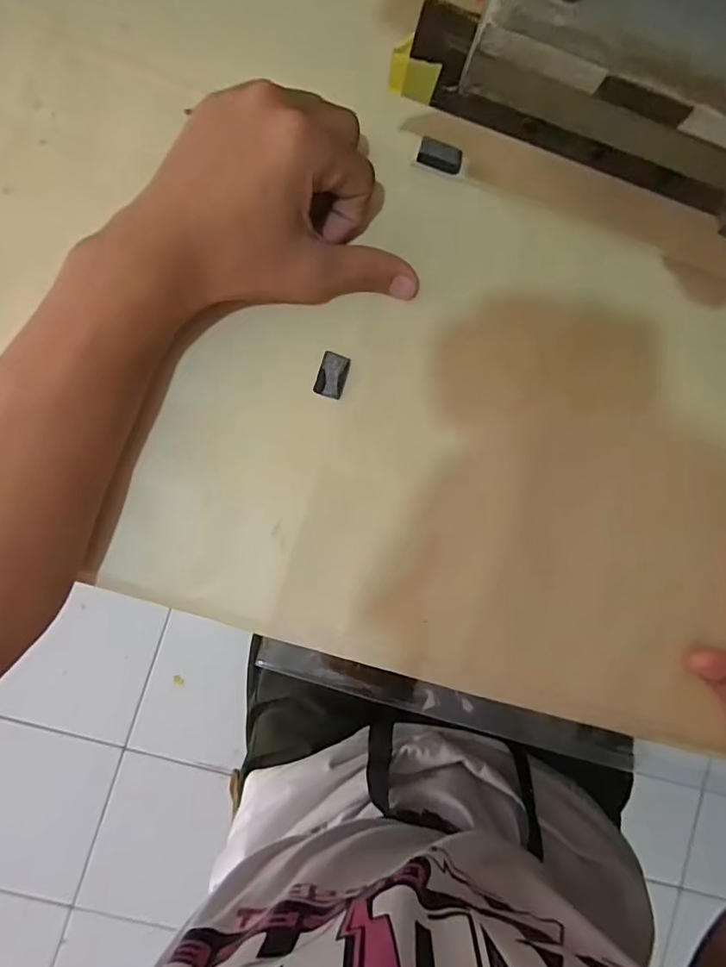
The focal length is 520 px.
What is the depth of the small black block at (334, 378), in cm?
26.8
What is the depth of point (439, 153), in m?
0.277
